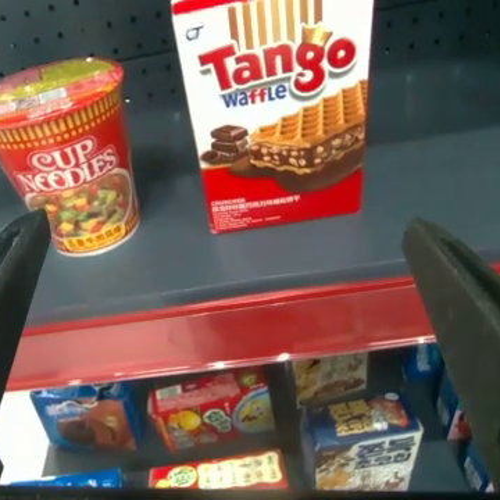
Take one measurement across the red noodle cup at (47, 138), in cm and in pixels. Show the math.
Actual size: about 12.2 cm
Edge pixels: (40, 67), (60, 252)
Size in pixels = sqrt((60 - 40)^2 + (252 - 67)^2) = 186 px
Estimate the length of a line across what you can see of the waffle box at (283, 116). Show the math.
Actual size: about 9.7 cm
Edge pixels: (190, 116), (365, 116)
Size in pixels = 365 - 190 = 175 px
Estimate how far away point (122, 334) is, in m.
0.266
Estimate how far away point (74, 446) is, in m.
0.672
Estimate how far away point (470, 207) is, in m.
0.276
